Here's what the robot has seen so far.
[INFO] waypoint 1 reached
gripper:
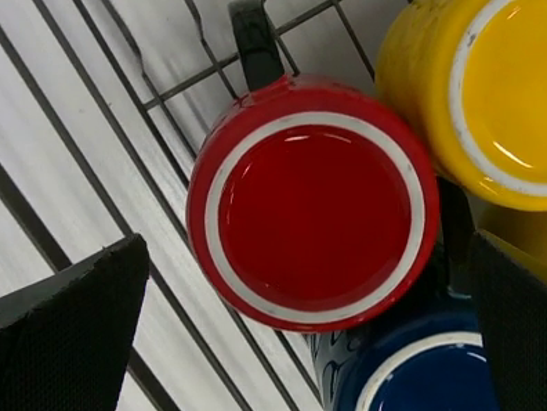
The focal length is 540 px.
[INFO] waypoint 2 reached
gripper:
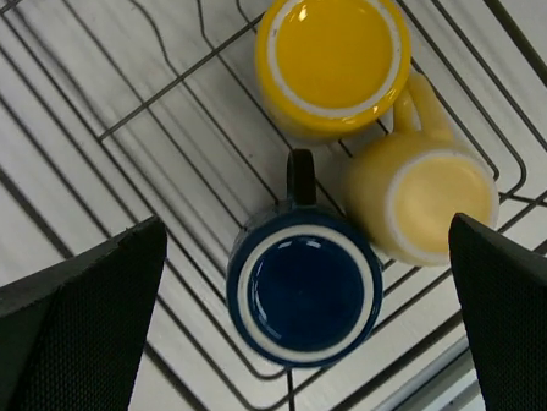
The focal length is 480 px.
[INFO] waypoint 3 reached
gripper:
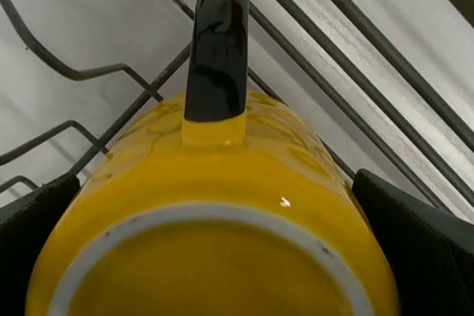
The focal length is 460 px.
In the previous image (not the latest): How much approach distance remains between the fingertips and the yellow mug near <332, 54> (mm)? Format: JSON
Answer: {"result_mm": 121}
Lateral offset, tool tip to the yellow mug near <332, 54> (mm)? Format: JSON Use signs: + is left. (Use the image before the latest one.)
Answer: {"left_mm": -14}
